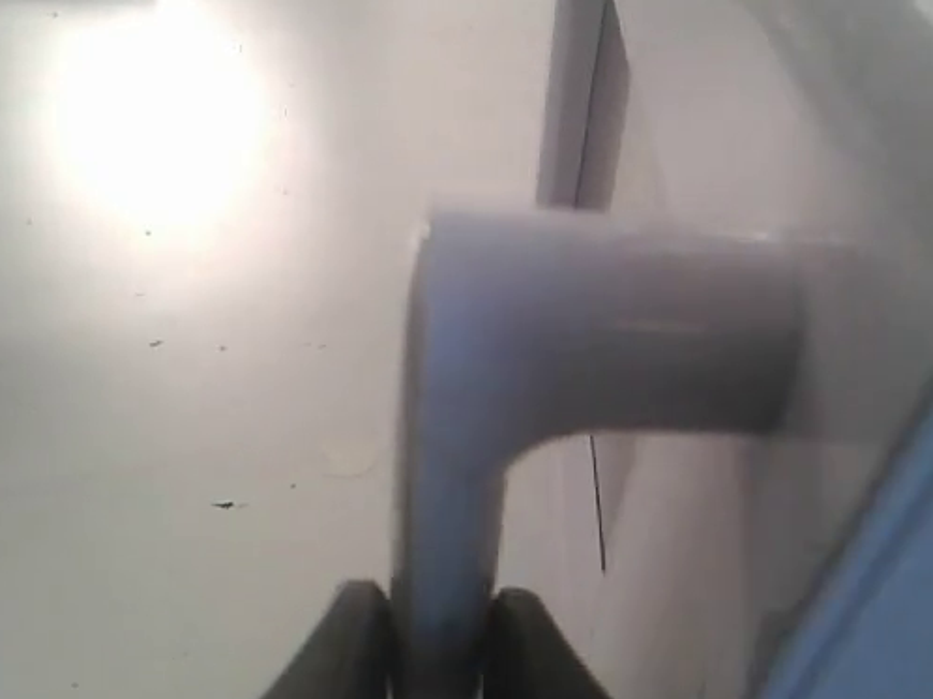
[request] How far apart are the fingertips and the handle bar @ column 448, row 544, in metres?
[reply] 0.023 metres
